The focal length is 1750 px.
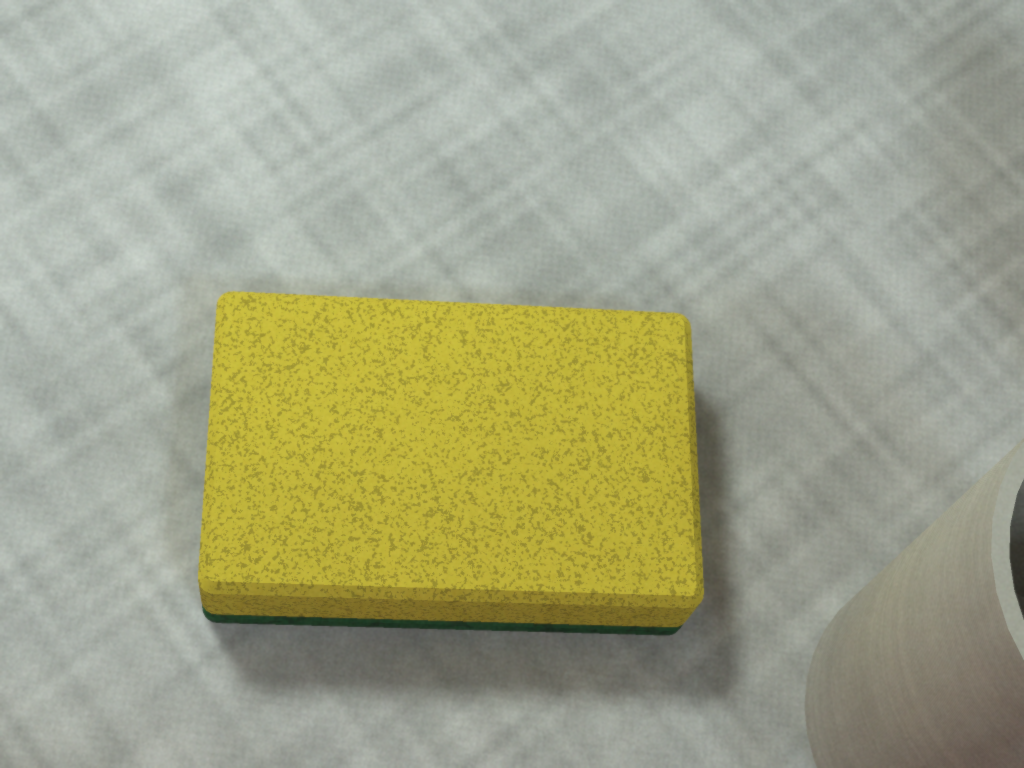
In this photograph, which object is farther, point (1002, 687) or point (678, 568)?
point (678, 568)

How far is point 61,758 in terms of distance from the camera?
0.357 metres

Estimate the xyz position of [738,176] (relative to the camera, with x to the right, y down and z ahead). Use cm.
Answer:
(5.6, -5.1, 43.0)

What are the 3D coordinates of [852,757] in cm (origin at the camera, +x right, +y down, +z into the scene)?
(6.9, 7.5, 35.4)

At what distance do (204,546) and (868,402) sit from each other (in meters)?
0.159

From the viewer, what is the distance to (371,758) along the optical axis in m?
0.364

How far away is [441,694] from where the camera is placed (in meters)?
0.371

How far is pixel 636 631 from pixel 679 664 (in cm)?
1.2

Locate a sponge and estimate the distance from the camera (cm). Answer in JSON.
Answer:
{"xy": [450, 467], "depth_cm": 36.5}

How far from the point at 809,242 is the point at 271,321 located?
5.35 inches

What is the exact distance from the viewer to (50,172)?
40.8 centimetres

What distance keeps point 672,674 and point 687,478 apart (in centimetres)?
4.4

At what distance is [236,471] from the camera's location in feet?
1.177

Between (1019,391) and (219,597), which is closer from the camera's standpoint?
(219,597)

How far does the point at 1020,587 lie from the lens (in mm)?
388

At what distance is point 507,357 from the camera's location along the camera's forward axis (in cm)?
37.6

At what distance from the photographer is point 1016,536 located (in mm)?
365

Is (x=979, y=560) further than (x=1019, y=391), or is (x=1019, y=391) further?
(x=1019, y=391)
